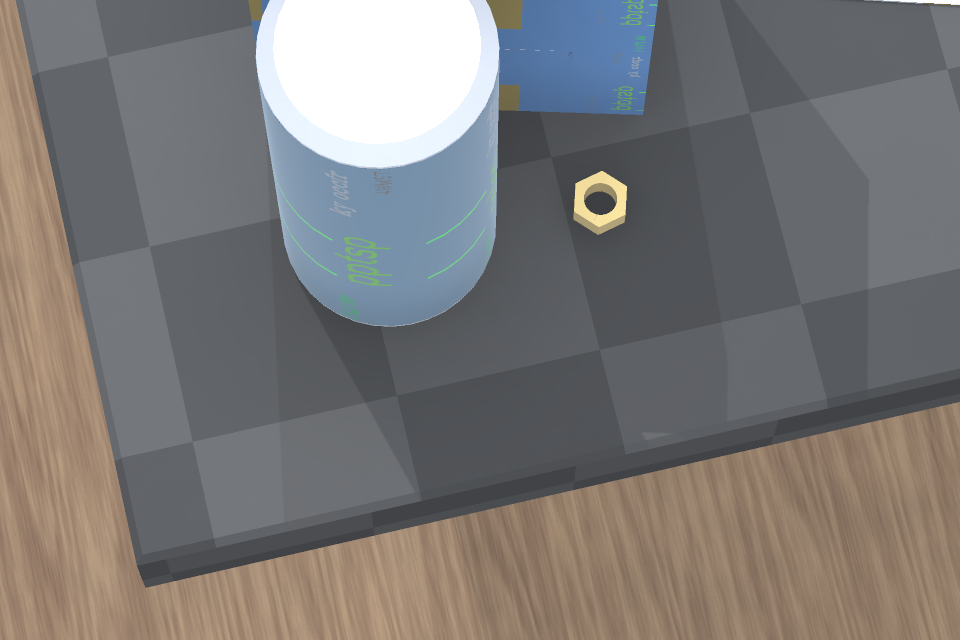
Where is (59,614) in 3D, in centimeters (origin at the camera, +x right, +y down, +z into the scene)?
(-20.7, 14.5, 187.5)

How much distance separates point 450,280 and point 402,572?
96.9cm

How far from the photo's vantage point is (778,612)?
1.877 meters

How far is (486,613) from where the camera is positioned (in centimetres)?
187.6

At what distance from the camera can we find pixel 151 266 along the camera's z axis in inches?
37.51

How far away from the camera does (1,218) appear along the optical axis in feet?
6.336

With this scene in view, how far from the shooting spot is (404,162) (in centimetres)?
82.3

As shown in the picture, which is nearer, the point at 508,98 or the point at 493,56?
the point at 493,56

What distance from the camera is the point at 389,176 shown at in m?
0.830

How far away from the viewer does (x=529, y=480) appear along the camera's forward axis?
944mm

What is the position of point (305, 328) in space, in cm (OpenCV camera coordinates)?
(-4.3, 0.2, 94.8)

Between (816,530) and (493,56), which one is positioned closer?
(493,56)

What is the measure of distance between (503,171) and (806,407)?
0.097m

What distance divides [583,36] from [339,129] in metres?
0.107

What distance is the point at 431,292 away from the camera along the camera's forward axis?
92.3 cm

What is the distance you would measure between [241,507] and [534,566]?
0.954 meters

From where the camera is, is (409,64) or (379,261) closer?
(409,64)
